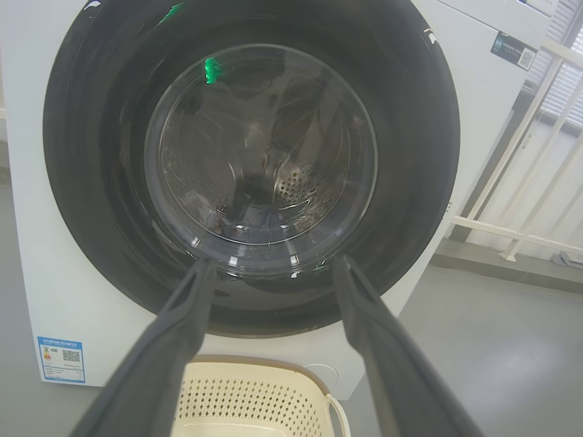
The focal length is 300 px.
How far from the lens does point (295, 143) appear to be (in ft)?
1.242

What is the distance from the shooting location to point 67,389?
1.625 ft

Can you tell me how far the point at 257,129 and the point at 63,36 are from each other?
21.4cm

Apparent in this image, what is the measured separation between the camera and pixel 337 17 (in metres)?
0.280

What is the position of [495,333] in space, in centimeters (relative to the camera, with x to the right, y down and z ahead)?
(70.0, 39.5, 101.5)

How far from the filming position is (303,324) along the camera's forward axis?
1.422ft

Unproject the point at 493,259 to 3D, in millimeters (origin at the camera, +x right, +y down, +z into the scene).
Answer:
(971, 198, 1426)

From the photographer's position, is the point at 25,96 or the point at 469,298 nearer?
the point at 25,96

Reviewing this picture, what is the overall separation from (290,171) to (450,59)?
0.230m

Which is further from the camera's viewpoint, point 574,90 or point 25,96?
point 574,90

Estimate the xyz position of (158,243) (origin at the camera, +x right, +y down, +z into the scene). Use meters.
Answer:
(-0.169, 0.033, 0.371)

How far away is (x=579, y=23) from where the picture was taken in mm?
1114

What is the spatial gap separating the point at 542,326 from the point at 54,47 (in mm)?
1577

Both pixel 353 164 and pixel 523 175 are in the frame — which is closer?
pixel 353 164

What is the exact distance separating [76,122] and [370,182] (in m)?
0.338

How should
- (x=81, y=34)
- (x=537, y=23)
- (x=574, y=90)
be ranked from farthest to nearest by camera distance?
(x=574, y=90), (x=537, y=23), (x=81, y=34)

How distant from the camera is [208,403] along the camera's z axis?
0.506 meters

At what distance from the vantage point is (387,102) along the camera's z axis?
331mm

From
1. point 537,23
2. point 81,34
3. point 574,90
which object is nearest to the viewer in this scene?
point 81,34

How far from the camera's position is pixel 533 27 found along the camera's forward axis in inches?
13.27

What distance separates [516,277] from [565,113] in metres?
0.756

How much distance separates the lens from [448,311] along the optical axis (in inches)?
41.97

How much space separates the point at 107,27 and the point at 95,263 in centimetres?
26.2
